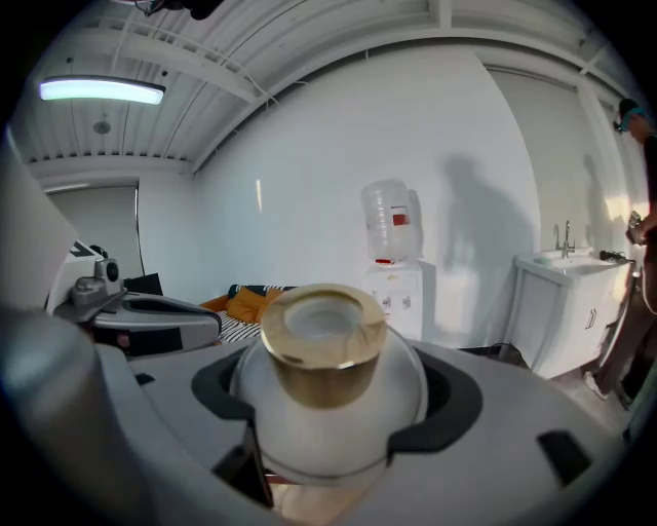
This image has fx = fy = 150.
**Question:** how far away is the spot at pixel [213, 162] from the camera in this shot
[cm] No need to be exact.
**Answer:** 194 centimeters

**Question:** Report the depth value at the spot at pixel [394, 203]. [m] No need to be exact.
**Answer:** 0.78 meters

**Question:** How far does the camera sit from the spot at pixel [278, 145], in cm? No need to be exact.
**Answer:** 138 centimeters

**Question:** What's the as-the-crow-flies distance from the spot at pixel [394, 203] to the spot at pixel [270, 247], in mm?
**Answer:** 1335 millimeters

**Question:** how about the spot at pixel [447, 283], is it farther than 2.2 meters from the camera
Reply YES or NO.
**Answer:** NO

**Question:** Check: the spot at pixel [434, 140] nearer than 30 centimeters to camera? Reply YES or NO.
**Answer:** NO

